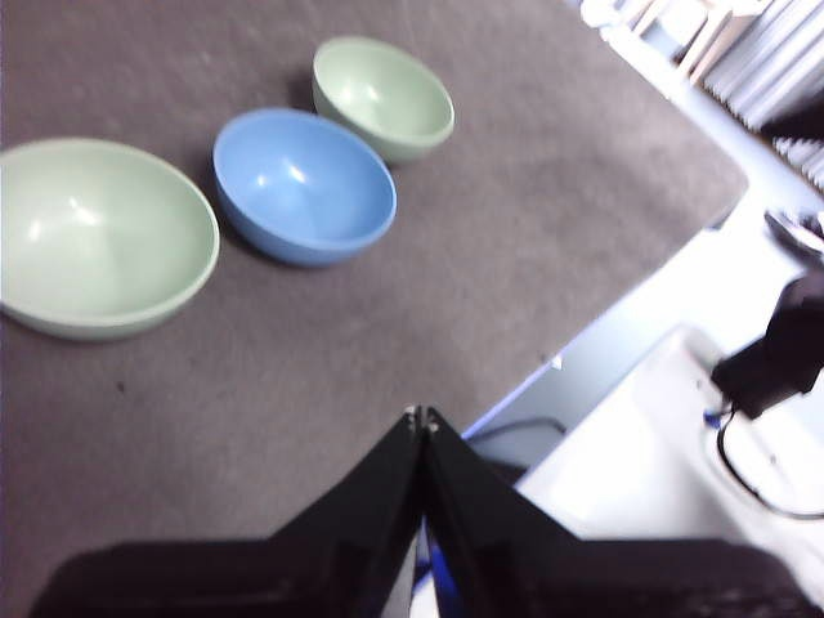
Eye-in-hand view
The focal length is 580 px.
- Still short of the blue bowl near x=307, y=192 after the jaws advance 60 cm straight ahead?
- No.
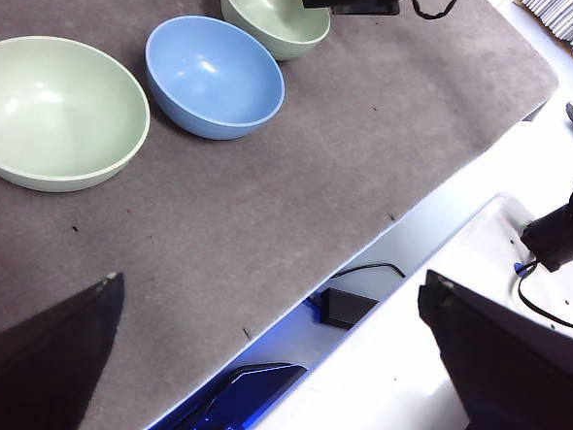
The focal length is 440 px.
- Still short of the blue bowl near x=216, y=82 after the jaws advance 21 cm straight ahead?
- Yes.
